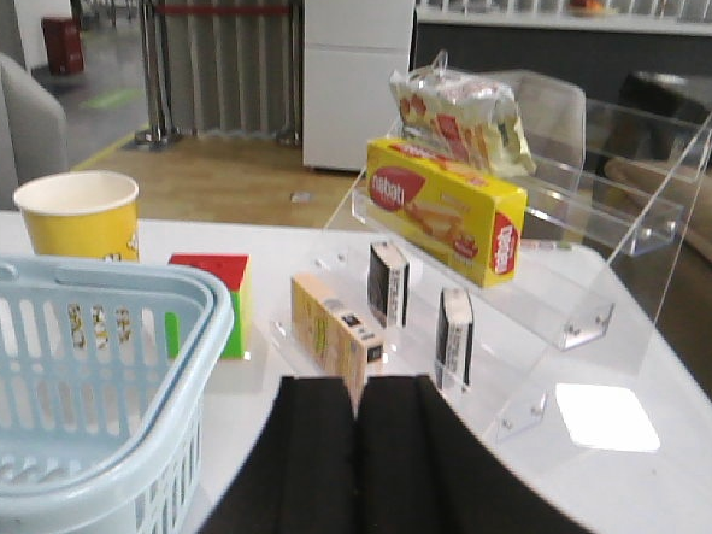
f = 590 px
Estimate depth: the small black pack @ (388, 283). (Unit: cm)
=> 56.0 cm
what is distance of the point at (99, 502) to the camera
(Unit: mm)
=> 273 mm
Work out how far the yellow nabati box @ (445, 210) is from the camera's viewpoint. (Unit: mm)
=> 539 mm
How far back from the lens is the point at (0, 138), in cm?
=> 162.2 cm
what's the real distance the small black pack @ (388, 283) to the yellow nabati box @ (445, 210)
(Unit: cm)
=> 8.6 cm
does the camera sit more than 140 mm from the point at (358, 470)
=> no
